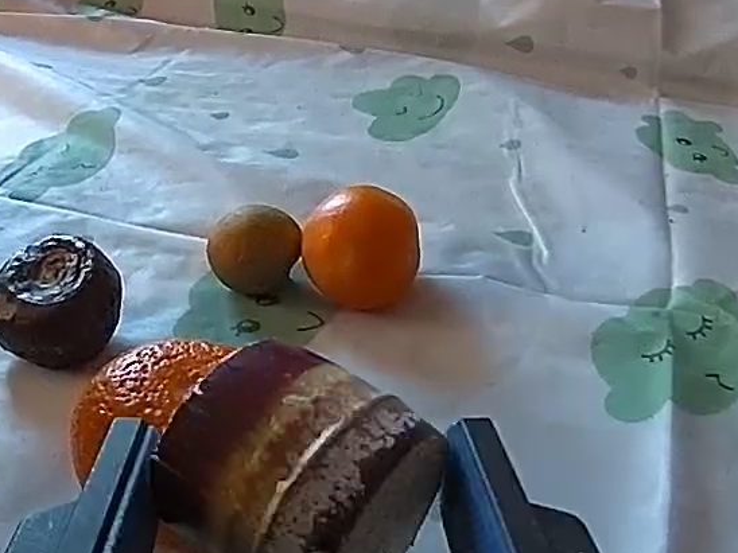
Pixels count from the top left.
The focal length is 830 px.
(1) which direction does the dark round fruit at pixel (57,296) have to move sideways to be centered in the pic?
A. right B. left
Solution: A.
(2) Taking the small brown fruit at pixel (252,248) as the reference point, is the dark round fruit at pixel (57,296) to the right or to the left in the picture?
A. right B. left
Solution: B.
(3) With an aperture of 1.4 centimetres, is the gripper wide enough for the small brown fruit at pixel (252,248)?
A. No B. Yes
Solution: A.
